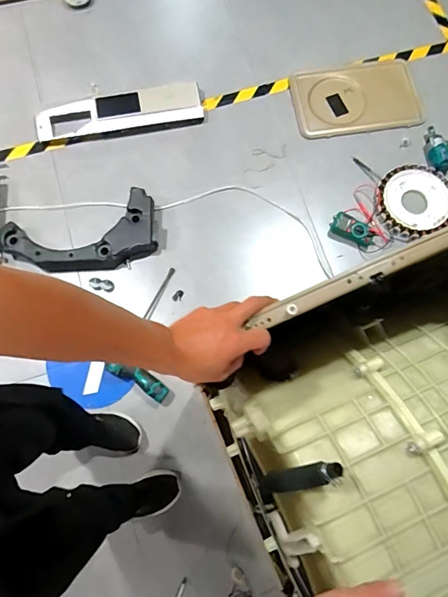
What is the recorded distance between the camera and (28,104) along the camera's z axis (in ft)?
4.787

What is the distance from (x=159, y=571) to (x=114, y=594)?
130 mm

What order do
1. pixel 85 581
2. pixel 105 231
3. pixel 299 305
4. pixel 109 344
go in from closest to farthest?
pixel 109 344, pixel 299 305, pixel 85 581, pixel 105 231

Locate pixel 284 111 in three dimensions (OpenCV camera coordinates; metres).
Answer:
(0.213, -0.660, 1.428)

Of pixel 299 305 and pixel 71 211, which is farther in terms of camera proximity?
pixel 71 211

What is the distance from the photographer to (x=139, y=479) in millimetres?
1140

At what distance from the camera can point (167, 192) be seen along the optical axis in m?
1.384

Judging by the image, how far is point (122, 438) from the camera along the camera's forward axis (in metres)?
1.110

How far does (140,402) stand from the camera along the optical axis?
3.928 feet

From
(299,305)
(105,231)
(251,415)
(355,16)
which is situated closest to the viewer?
(299,305)

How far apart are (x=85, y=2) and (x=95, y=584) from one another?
6.431ft

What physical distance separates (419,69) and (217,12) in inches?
30.17

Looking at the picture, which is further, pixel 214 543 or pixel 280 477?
pixel 214 543

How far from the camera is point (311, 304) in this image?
0.463 m

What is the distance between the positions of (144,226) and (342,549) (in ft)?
3.437

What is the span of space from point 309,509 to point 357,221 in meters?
1.041

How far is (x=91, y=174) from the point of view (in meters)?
1.396

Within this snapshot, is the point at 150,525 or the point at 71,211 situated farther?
the point at 71,211

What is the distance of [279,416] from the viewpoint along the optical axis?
1.756 feet

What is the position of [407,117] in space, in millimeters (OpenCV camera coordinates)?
(634, -625, 1395)

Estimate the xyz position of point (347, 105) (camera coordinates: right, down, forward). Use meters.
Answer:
(0.435, -0.683, 1.428)

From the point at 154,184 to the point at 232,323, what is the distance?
3.510 ft

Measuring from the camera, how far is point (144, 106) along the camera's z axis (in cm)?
138.6
